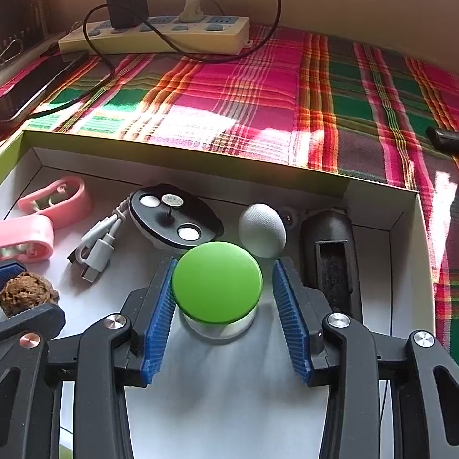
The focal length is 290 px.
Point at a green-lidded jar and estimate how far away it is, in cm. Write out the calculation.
Location: (217, 284)
Opposite edges: (171, 278), (257, 302)
Apparent span = √((257 − 171)² + (302 − 278)²) = 89 px
True span ≈ 3.2 cm
Depth = focal length × true span ÷ apparent span = 290 × 3.2 ÷ 89 = 10.4 cm
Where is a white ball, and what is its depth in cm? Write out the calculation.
Location: (262, 230)
Opposite edges: (262, 204), (262, 258)
Apparent span = 258 − 204 = 54 px
True span ≈ 2.5 cm
Depth = focal length × true span ÷ apparent span = 290 × 2.5 ÷ 54 = 13.4 cm
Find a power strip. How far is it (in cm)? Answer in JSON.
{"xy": [200, 40], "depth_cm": 28.7}
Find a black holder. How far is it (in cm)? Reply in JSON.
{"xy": [330, 258], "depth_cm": 11.5}
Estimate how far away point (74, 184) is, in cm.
15.4
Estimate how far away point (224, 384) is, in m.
0.103
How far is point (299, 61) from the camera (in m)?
0.286
